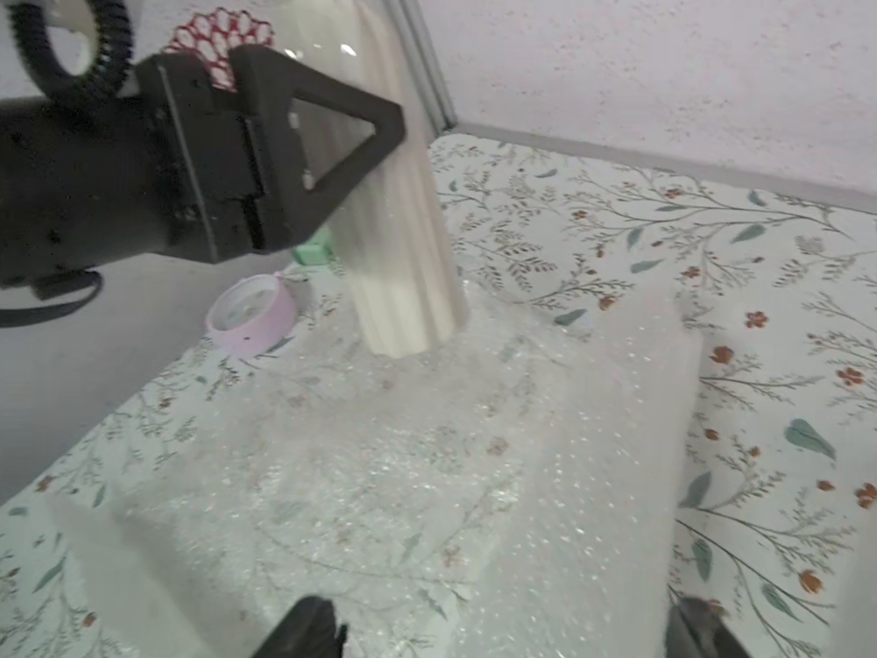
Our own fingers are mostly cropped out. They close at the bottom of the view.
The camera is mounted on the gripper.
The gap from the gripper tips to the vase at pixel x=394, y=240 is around 20.3 cm.
